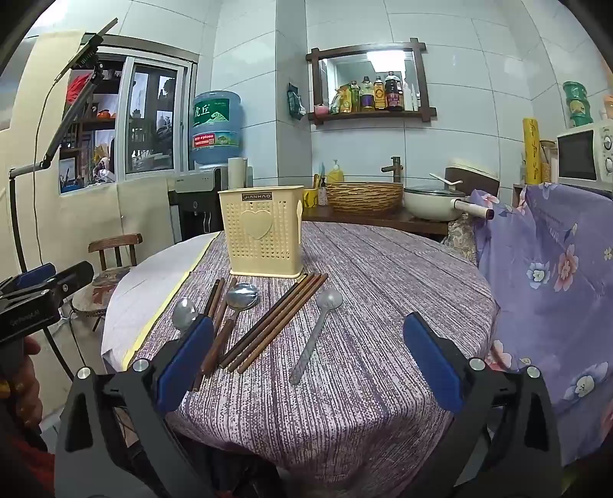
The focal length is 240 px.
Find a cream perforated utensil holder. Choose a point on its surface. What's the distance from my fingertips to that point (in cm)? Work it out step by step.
Where the fingertips would meet: at (308, 312), depth: about 12.9 cm
Cream perforated utensil holder: at (263, 220), depth: about 38.1 cm
Ahead = object depth - fingertip depth = 38.1 - 12.9 = 25.2 cm
Right of the fingertips: about -7.3 cm
Down from the fingertips: about -8.1 cm
Total distance = sqrt(ahead^2 + right^2 + down^2) = sqrt(25.2^2 + (-7.3)^2 + (-8.1)^2) = 27.5 cm
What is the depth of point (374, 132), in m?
1.230
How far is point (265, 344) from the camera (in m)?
0.233
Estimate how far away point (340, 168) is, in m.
1.379
